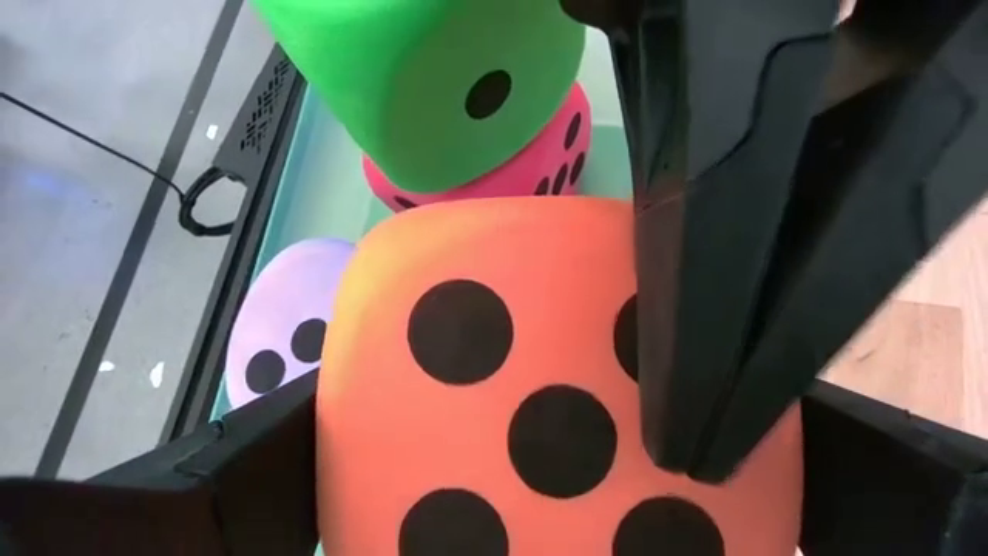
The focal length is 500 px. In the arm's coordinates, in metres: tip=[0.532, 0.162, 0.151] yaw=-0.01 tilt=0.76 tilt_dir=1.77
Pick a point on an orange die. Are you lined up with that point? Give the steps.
Orange die: pixel (539, 385)
Going straight down, the gripper lands at: (544, 369)
Gap right in the picture ~ 0.002 m
Gap up in the picture ~ -0.009 m
Picture right, in the arm's axes = (cos(yaw), sin(yaw)) = (cos(-0.01), sin(-0.01)) = (1.000, -0.010)
Picture up, in the arm's axes = (-sin(yaw), cos(yaw)) = (0.010, 1.000)
Move = gap right * picture right + gap up * picture up = 0.002 * (1.000, -0.010) + (-0.009) * (0.010, 1.000) = (0.002, -0.009) m
Goal = tip + move = (0.532, 0.162) + (0.002, -0.009) = (0.534, 0.153) m
Distance to move = sqrt(0.002**2 + (-0.009)**2) = 0.009 m
Lined up (within 0.02 m)? 0.009 < 0.02, so yes
